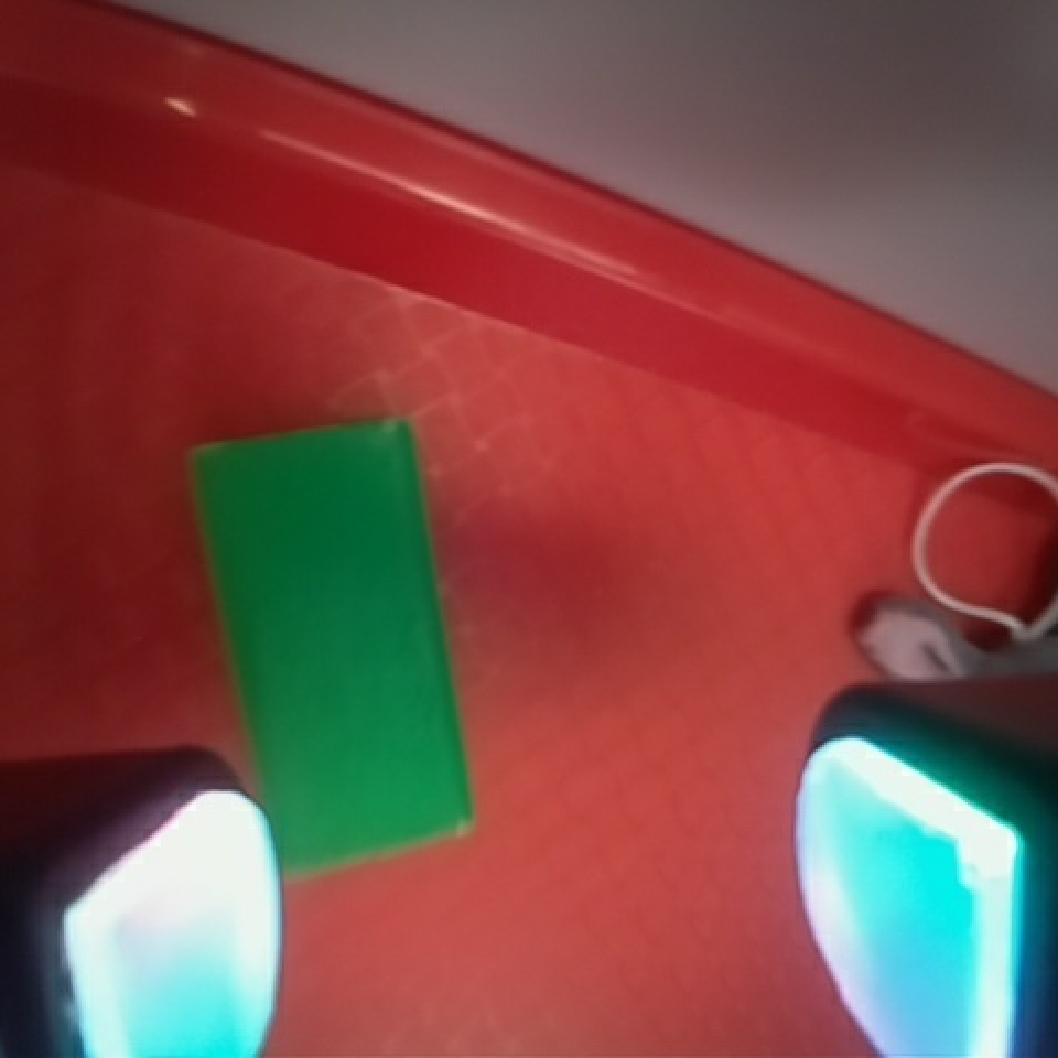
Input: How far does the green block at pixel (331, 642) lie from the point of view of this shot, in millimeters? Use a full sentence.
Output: The green block at pixel (331, 642) lies at roughly 105 millimeters from the camera.
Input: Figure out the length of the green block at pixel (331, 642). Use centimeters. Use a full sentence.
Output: The longest visible dimension of the green block at pixel (331, 642) is 6.5 centimeters.
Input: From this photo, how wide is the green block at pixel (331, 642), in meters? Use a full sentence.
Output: The true width of the green block at pixel (331, 642) is 0.031 meters.
